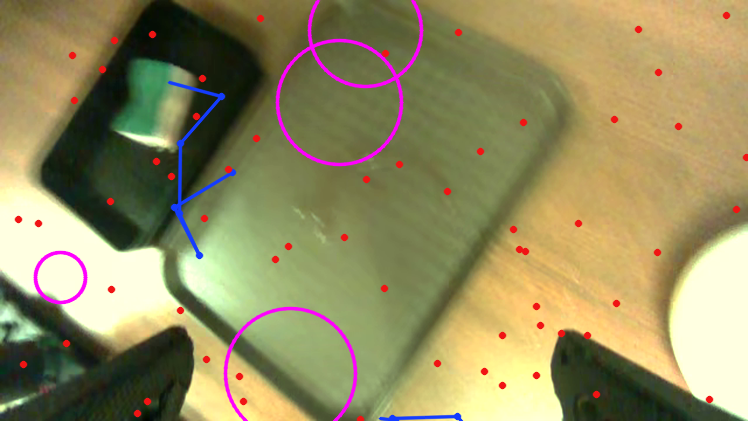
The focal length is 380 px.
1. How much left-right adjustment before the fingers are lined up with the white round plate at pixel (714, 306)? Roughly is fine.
The left/right displacement of the white round plate at pixel (714, 306) relative to the tool tip is 293 millimetres to the right.
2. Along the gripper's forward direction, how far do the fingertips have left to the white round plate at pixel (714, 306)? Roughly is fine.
Ignoring sideways offset, the white round plate at pixel (714, 306) is ahead of the fingertips along the tool axis by 189 millimetres.
